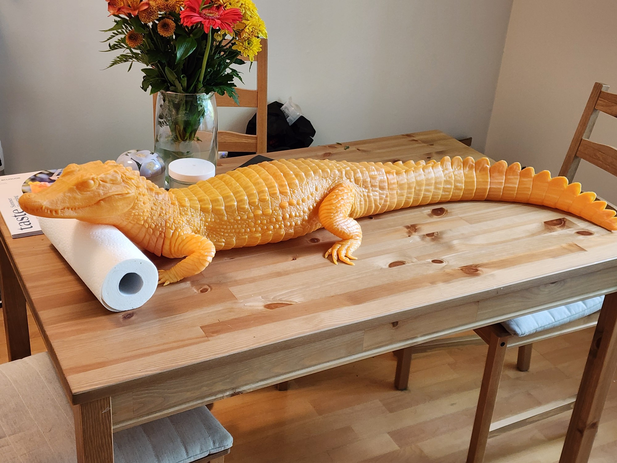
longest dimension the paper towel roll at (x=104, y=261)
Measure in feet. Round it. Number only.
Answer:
1
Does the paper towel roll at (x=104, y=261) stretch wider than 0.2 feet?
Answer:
yes
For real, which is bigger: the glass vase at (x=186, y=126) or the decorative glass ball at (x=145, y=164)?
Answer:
glass vase
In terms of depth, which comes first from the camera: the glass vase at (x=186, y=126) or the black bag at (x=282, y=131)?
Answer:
glass vase
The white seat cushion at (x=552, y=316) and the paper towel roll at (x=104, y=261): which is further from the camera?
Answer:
white seat cushion
